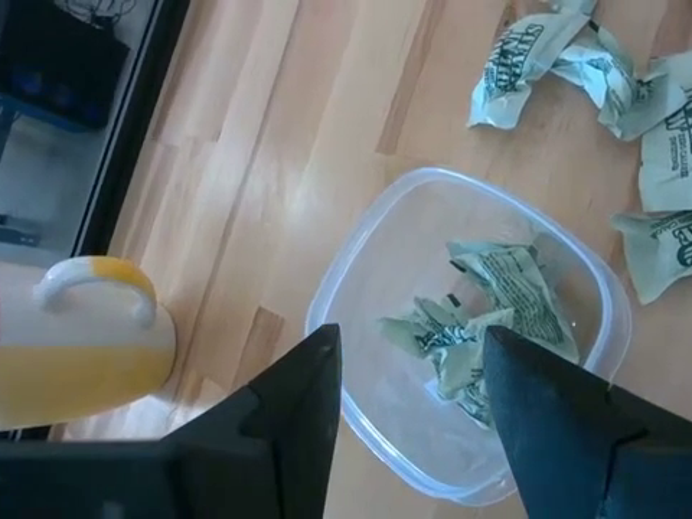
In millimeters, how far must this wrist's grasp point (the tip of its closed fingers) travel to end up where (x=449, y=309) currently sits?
78

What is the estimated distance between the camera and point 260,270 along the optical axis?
26.8 cm

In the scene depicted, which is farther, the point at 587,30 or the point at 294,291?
the point at 294,291

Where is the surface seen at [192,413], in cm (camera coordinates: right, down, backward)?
(-9.1, 9.2, -28.3)

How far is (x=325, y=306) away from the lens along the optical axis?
0.162 m

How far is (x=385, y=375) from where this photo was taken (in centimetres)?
19.8

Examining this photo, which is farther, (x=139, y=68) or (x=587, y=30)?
(x=139, y=68)

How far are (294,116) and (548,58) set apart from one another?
14.8 cm

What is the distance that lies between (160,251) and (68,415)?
0.121 m

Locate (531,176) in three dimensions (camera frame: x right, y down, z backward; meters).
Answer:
(0.074, -0.033, -0.182)

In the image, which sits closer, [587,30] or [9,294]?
[587,30]

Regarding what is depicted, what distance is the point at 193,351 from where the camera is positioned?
0.292 m

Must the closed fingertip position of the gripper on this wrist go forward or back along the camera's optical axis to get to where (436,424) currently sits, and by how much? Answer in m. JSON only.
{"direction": "forward", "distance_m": 0.073}

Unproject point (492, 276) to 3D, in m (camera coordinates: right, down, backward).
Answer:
(0.051, 0.006, -0.160)

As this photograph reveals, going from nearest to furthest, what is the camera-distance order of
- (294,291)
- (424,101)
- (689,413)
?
(689,413) → (424,101) → (294,291)

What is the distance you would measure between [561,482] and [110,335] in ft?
0.802

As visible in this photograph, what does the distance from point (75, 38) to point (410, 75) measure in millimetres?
2577

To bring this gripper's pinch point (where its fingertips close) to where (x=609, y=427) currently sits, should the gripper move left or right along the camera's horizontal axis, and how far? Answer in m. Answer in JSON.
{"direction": "right", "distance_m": 0.019}

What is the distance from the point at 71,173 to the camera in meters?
2.715

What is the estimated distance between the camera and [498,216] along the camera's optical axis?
0.185 meters

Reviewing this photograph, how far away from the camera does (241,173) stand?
0.966 ft

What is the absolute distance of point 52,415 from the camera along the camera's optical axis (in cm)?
24.5

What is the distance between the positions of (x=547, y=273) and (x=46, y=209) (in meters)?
3.242

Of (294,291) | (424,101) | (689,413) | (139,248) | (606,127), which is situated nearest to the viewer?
(689,413)

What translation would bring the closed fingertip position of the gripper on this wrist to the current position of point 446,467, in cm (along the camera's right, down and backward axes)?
(2.2, 6.0, -6.7)

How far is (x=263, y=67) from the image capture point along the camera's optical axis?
0.302 m

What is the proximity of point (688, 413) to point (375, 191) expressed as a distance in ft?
0.500
